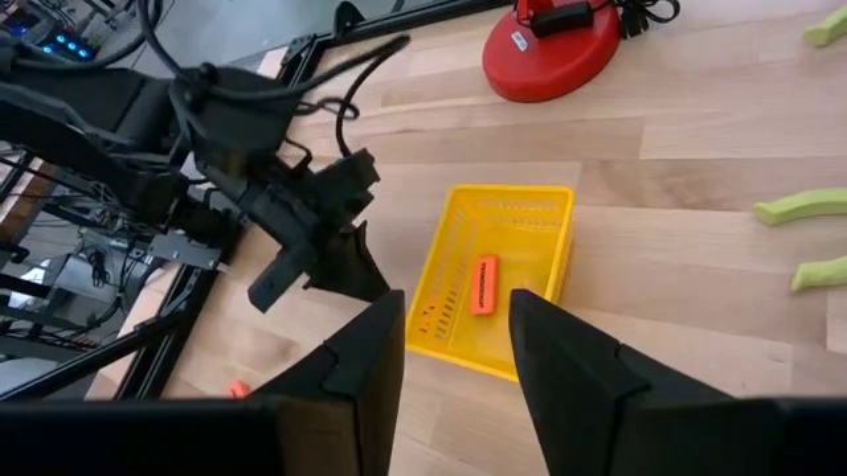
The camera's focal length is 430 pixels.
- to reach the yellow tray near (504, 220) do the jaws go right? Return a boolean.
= True
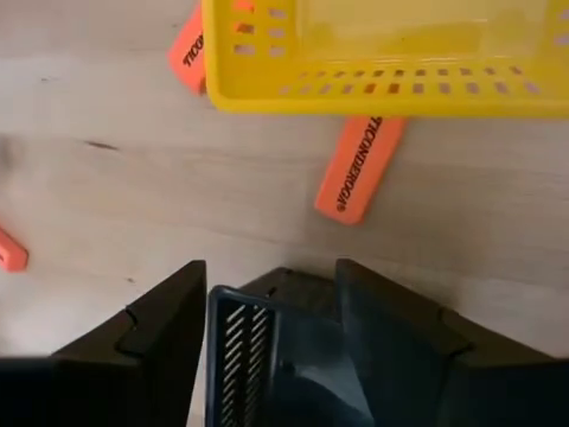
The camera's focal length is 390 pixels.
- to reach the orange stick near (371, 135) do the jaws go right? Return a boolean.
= True
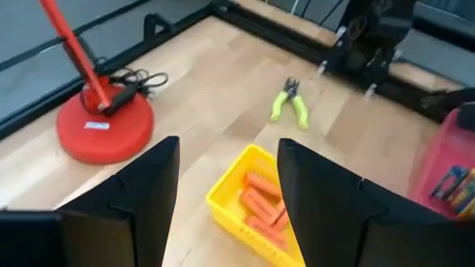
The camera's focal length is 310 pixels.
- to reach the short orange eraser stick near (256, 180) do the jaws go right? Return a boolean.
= True
